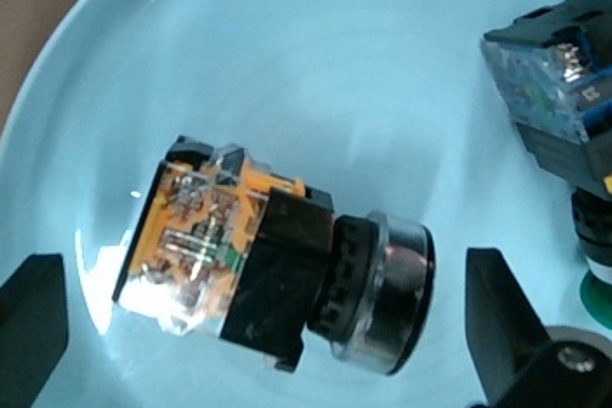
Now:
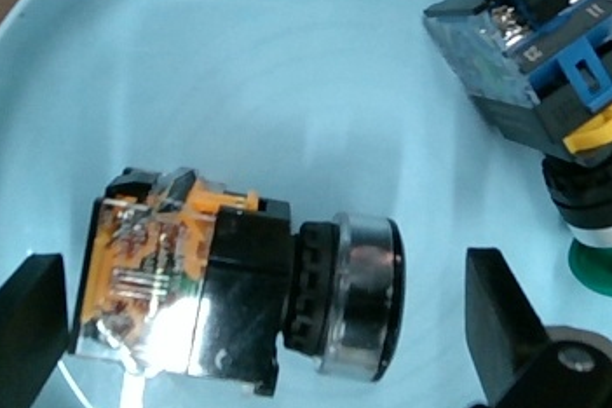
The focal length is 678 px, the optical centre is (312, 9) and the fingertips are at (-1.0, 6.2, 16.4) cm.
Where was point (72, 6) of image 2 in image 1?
out of view
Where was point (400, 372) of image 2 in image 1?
[410, 369]
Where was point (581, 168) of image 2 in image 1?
out of view
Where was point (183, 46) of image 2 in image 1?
[250, 31]
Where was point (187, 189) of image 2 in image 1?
[239, 166]
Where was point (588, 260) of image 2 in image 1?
[599, 294]
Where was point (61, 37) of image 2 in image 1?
[138, 6]
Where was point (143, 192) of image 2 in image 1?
[199, 162]
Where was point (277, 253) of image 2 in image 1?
[319, 240]
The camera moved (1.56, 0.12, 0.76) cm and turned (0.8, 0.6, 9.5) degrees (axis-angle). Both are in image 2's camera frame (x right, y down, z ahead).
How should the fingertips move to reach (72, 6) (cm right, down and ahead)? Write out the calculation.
Same point in image 1: out of view, so can't triangulate
Estimated depth ≈ 15.5 cm
Right of the camera = (x − centre x) × depth / focal length = (72 − 312) × 15.5 / 678 = -5.5 cm
Down from the camera = (y − centre y) × depth / focal length = (6 − 9) × 15.5 / 678 = -0.1 cm
Offset = (right, down, depth) − fingertips = (-5.5, -0.1, 15.5) − (-1.0, 6.2, 16.4) = (-4.5, -6.3, -0.9) cm
Would the fingertips close on that exact spot? no
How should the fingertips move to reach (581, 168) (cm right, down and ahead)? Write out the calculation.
Same point in image 1: out of view, so can't triangulate
Estimated depth ≈ 14.8 cm
Right of the camera = (x − centre x) × depth / focal length = (581 − 312) × 14.8 / 678 = 5.9 cm
Down from the camera = (y − centre y) × depth / focal length = (168 − 9) × 14.8 / 678 = 3.5 cm
Offset = (right, down, depth) − fingertips = (5.9, 3.5, 14.8) − (-1.0, 6.2, 16.4) = (6.9, -2.7, -1.6) cm
Would the fingertips close on that exact spot? no
